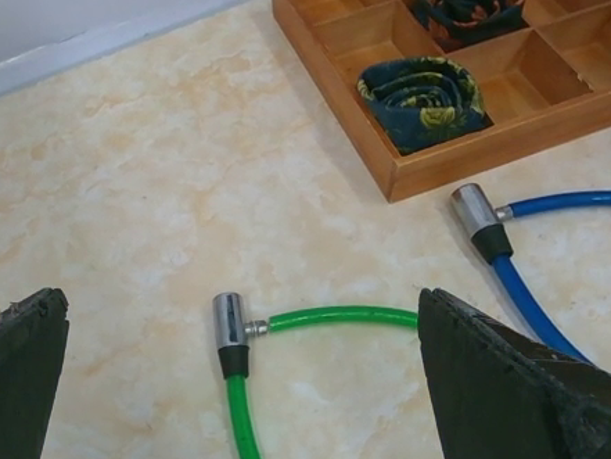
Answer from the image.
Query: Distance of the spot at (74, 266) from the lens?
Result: 452 mm.
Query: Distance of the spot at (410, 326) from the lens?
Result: 426 mm.
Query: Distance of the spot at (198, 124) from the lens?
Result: 533 mm.
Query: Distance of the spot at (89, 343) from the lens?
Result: 418 mm.
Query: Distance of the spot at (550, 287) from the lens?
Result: 443 mm.
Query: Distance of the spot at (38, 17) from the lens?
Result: 558 mm.
